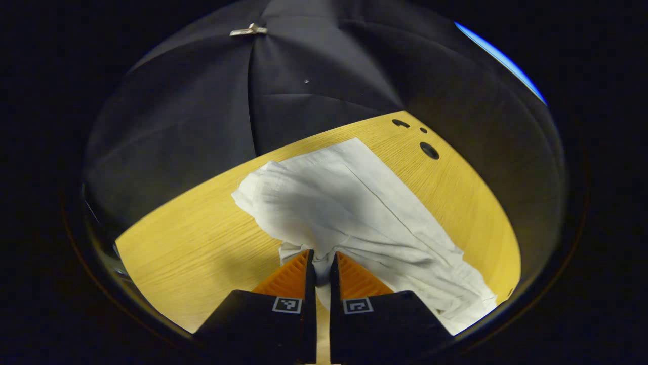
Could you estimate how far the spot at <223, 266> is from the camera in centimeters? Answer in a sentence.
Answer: The range from the camera to the spot at <223, 266> is 12.8 cm.
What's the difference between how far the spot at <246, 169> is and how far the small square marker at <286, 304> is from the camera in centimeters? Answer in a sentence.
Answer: The spot at <246, 169> is farther from the camera than the small square marker at <286, 304> by 15.4 cm.
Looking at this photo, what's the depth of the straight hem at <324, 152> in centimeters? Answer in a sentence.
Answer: The z-distance from the camera to the straight hem at <324, 152> is 23.6 cm.
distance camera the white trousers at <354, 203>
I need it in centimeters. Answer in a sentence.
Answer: The depth of the white trousers at <354, 203> is 19.1 cm.
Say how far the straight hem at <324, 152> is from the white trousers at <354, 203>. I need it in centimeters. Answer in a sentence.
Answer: Between the straight hem at <324, 152> and the white trousers at <354, 203>, the distance is 9.9 cm.
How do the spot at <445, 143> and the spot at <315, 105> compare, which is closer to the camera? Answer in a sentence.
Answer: The nearer to the camera, of the spot at <445, 143> and the spot at <315, 105>, is the spot at <445, 143>.
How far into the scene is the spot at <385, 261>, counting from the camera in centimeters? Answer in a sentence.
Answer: The distance from the camera to the spot at <385, 261> is 14.5 cm.
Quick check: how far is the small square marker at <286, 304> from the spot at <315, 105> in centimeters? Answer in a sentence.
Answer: The small square marker at <286, 304> and the spot at <315, 105> sit about 57.5 cm from each other.
